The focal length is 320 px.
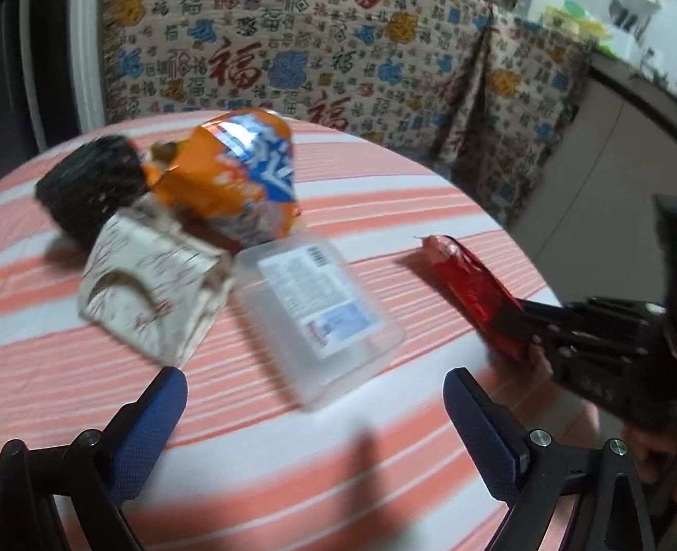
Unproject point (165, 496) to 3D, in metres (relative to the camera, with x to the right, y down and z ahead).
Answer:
(-0.075, 0.099, 0.101)

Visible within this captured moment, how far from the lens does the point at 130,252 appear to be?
132 mm

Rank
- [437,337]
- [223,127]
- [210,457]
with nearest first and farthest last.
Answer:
[210,457]
[223,127]
[437,337]

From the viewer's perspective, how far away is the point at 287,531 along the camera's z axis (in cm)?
10.7

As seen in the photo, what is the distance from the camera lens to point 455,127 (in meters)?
0.788

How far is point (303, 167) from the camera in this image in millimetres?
305

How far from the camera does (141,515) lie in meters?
0.091

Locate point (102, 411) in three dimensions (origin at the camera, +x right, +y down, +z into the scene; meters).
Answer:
(-0.116, 0.068, 0.116)

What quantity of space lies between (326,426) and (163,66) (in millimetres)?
676

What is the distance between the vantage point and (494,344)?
0.210m

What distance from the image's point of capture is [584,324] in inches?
6.36

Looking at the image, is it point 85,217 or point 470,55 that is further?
point 470,55

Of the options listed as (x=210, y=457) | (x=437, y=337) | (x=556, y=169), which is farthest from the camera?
(x=556, y=169)

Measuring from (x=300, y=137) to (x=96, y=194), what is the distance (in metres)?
0.270

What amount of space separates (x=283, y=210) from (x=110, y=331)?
4.83 inches

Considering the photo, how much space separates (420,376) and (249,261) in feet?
0.389

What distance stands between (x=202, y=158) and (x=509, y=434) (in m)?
0.168

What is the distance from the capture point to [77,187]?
0.118 metres

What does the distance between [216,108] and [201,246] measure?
59.2 centimetres

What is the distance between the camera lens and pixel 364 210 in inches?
10.88

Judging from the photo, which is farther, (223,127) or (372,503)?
(223,127)

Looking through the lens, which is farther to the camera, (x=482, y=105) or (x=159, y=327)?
(x=482, y=105)

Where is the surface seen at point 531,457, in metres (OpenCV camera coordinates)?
(0.051, 0.046, 0.062)
